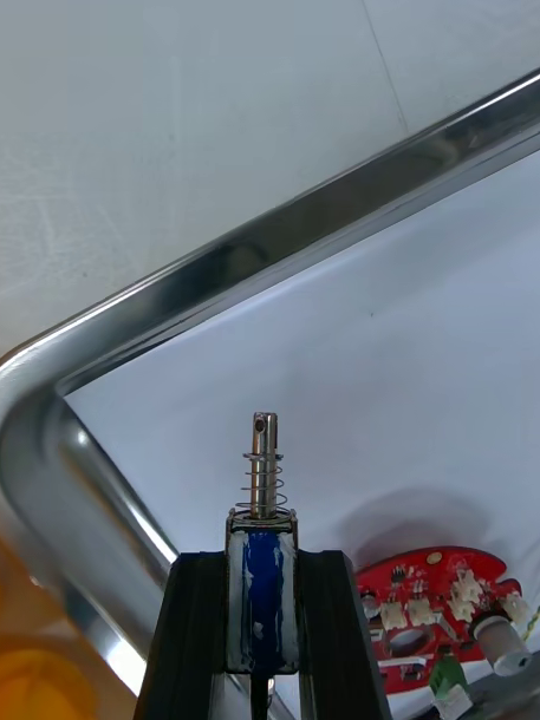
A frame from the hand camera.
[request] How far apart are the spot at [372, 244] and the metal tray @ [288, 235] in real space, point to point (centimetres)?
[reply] approximately 4.5 cm
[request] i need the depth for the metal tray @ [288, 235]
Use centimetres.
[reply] approximately 11.8 cm
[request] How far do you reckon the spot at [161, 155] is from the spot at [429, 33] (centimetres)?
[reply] approximately 8.9 cm
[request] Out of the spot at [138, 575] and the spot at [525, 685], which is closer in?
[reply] the spot at [138, 575]
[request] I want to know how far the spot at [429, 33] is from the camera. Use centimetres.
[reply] approximately 13.7 cm
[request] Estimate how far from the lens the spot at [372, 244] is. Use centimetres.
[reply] approximately 15.2 cm
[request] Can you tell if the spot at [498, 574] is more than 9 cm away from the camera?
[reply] yep
